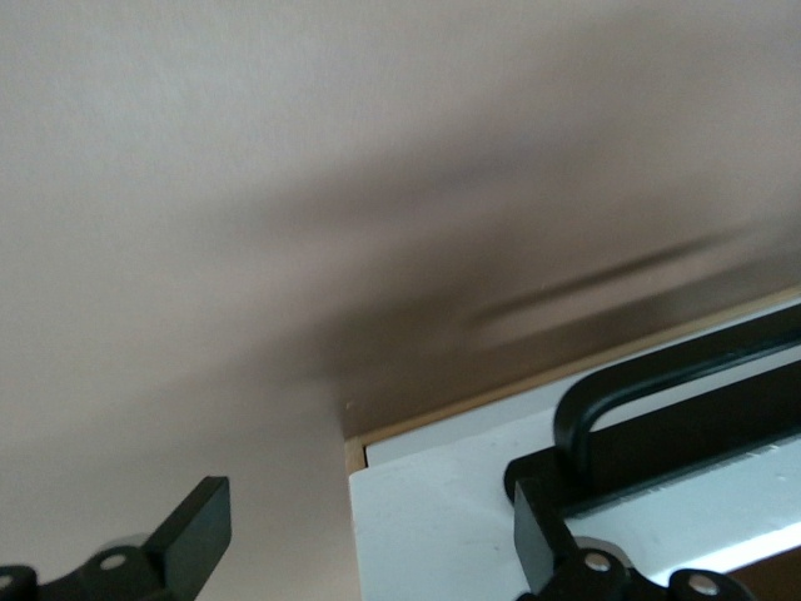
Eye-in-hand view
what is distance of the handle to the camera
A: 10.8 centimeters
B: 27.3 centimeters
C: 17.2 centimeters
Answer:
C: 17.2 centimeters
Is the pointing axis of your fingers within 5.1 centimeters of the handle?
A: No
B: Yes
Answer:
A: No
